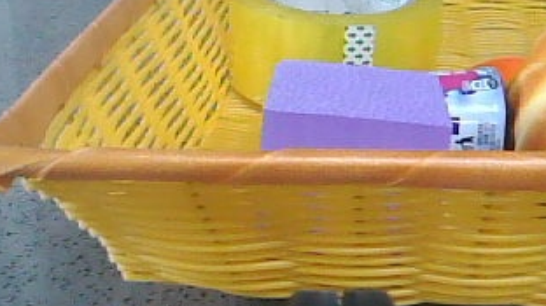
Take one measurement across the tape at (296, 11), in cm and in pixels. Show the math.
Physical size: about 10.8 cm
Edge pixels: (230, 42), (439, 0)
Size in pixels = sqrt((439 - 230)^2 + (42 - 0)^2) = 213 px
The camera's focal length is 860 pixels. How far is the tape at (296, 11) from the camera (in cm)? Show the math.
Depth = focal length * physical size / size in pixels = 860 * 10.8 / 213 = 43.6 cm
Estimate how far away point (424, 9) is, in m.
0.426
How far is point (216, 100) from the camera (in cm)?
43.1
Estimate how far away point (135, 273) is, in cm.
27.6
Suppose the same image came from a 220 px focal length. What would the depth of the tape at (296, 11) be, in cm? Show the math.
Depth = focal length * physical size / size in pixels = 220 * 10.8 / 213 = 11.2 cm
